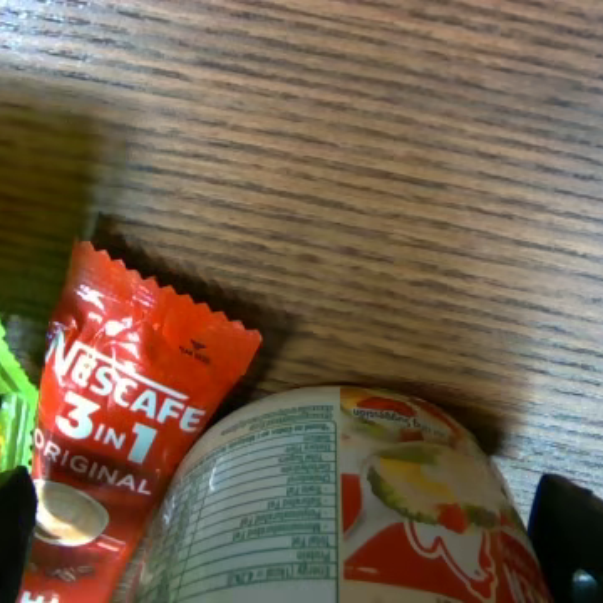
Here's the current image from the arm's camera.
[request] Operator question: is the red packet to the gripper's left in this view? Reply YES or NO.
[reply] YES.
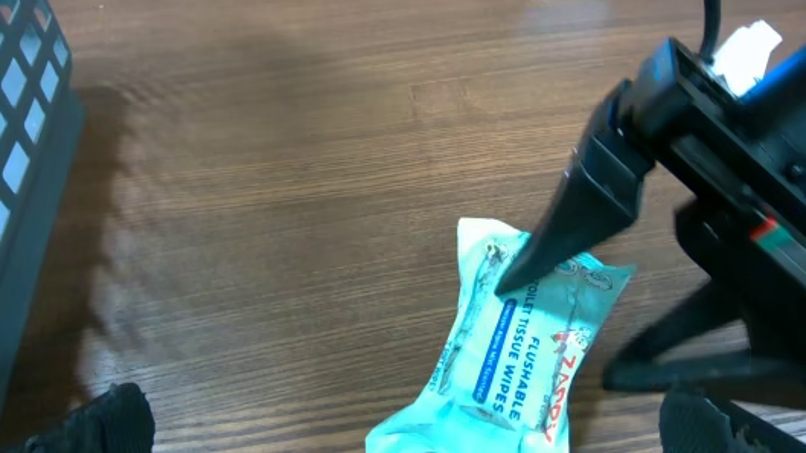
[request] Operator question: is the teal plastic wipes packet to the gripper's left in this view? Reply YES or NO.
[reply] NO.
